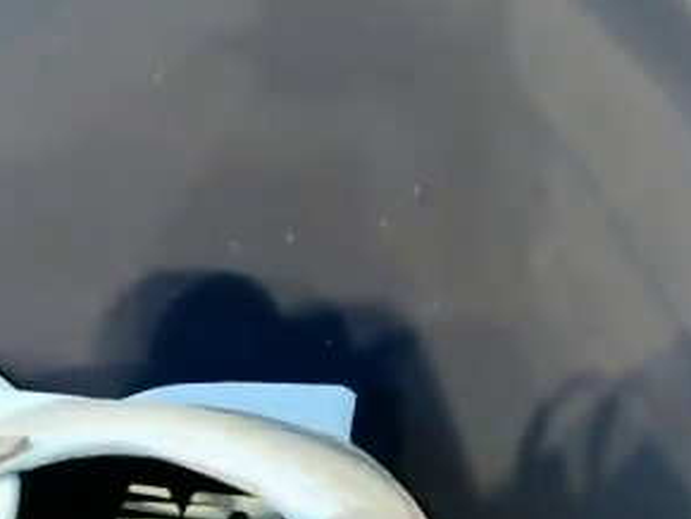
camera distance: pixel (573, 267) less than pixel (623, 63)?
A) No
B) Yes
=> B)
Is the camera closer to pixel (534, 98) than to pixel (63, 82)?
A) No
B) Yes
=> A)
Find the distance between pixel (313, 320) and pixel (1, 301).
A) 8.0 cm
B) 12.6 cm
=> B)
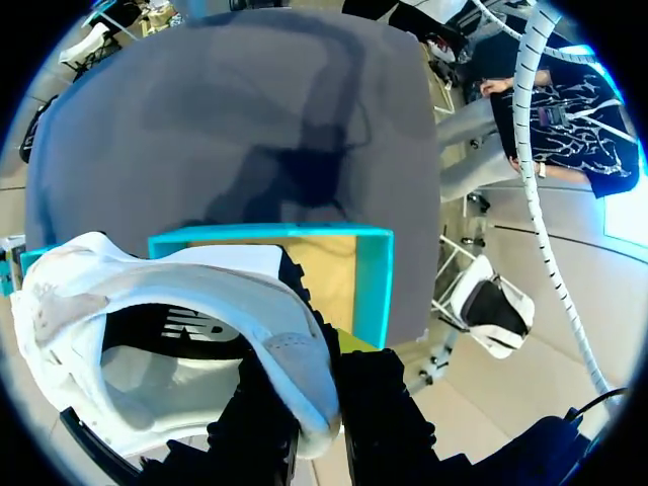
camera distance: pixel (428, 203) less than pixel (231, 183)?
A) No
B) Yes
=> A)
Is the camera closer to pixel (467, 299) than to pixel (154, 244)?
A) No
B) Yes
=> A)
Find the distance between pixel (428, 203) and pixel (332, 222).
A) 39.7 cm
B) 25.4 cm
=> B)
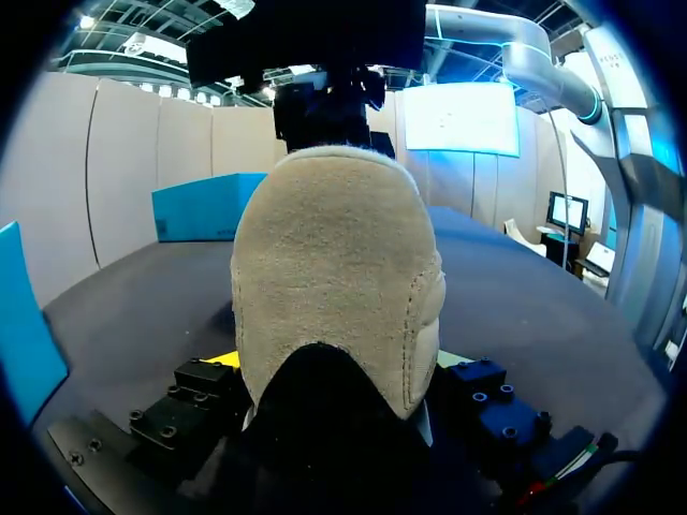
camera distance: pixel (151, 218) less than pixel (514, 327)?
A) Yes
B) No
=> B)
Is the camera closer to pixel (497, 310) than to pixel (394, 244)?
A) Yes
B) No
=> B)
Find the distance between pixel (420, 130) and pixel (514, 327).
A) 462.2 cm
B) 309.0 cm
C) 206.6 cm
D) 691.3 cm
=> C)
